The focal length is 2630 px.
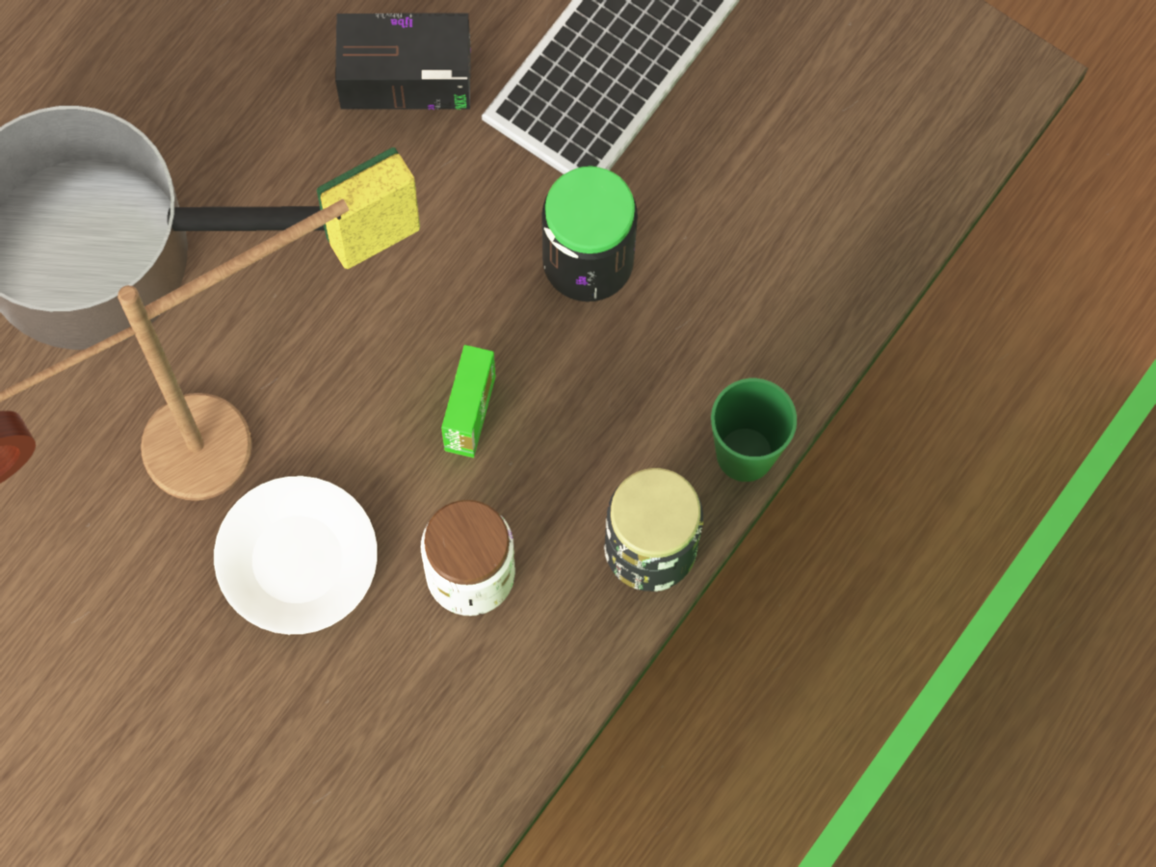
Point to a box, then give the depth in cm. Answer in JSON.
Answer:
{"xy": [403, 61], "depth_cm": 247.3}

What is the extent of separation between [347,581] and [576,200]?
0.402m

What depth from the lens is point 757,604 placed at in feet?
9.920

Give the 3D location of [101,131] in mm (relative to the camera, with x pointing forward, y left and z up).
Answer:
(2446, 443, 281)

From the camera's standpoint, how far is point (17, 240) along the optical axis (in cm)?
248.6

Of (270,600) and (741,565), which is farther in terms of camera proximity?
(741,565)

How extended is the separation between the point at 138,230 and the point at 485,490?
417 mm

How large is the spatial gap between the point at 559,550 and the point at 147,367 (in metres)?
0.423

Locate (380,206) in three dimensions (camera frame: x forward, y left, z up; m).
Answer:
(2.151, 0.162, 0.186)

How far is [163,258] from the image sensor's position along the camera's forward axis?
2382mm

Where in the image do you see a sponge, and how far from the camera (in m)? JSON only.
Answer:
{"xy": [371, 207], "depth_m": 2.142}

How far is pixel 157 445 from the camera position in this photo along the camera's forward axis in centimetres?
241.8

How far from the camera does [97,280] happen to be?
2.475 metres

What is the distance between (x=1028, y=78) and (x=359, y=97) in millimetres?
647

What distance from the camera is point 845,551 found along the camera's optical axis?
9.983 ft

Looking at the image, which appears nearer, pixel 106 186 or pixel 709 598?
pixel 106 186

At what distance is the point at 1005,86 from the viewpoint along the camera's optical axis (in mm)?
2546

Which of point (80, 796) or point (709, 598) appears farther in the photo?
point (709, 598)

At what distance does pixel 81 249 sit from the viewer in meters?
2.484
